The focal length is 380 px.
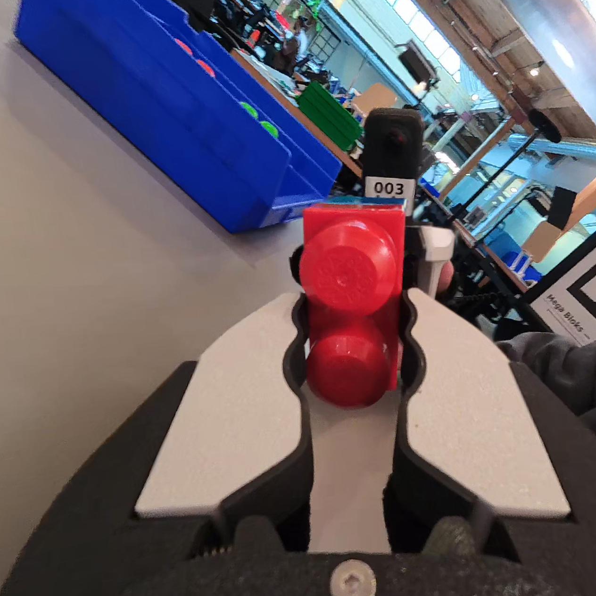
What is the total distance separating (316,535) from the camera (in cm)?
19.7

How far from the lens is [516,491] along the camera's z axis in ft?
0.18

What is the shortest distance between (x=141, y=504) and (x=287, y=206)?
377 millimetres

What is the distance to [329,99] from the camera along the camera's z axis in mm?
1651

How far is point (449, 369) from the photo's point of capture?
0.08 meters

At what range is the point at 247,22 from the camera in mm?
5405

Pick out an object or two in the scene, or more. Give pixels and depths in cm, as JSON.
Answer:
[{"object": "red block", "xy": [350, 310], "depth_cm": 10.8}]

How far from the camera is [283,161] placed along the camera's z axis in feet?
1.14

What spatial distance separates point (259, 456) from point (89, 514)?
2.7 centimetres

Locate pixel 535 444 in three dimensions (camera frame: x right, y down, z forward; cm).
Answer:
(4.6, 2.8, 6.4)

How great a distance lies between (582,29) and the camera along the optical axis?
10.372 ft

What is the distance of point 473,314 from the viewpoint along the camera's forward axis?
302.2 centimetres

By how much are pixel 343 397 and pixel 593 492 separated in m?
0.07

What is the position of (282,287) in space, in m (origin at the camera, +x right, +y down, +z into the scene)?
(-0.009, -0.008, 0.385)

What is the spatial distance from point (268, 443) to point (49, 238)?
8.97 inches
